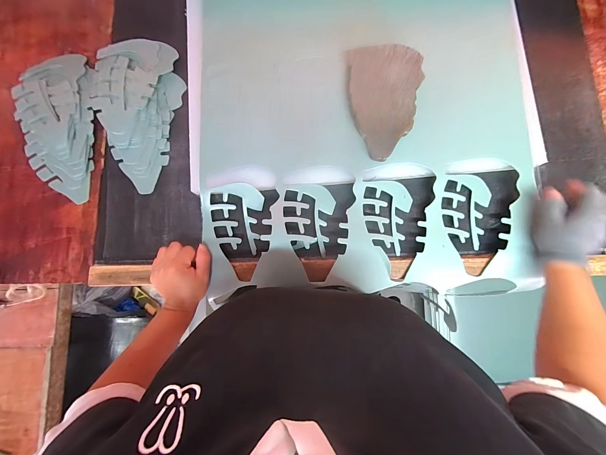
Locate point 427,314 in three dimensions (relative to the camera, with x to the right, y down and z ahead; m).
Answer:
(0.253, 0.176, 0.532)

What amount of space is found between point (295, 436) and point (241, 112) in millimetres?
449

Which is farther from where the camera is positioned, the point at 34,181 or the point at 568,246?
the point at 34,181

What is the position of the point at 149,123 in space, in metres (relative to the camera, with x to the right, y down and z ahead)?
(-0.273, -0.185, 0.466)

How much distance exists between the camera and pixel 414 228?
44.0cm

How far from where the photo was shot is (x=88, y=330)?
1069 millimetres

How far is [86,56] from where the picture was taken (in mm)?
500

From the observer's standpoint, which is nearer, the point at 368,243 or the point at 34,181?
the point at 368,243

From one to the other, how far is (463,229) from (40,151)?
75.6 cm

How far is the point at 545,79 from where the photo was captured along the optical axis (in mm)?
487

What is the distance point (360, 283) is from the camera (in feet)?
1.33

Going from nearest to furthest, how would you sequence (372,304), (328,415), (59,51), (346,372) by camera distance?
(328,415), (346,372), (372,304), (59,51)

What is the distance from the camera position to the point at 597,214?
1.180 feet

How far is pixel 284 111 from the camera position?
45.1cm

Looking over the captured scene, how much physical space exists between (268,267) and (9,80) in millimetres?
627

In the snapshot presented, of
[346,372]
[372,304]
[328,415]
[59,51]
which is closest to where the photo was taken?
[328,415]

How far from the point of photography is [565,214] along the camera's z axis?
1.230 feet

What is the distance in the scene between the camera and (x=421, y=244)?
16.92 inches

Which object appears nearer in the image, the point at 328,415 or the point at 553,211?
the point at 328,415

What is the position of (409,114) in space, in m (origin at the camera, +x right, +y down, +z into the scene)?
(0.171, -0.180, 0.419)

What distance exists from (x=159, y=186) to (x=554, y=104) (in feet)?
2.41

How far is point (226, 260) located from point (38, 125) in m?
0.43

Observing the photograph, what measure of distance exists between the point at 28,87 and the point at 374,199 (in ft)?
2.15
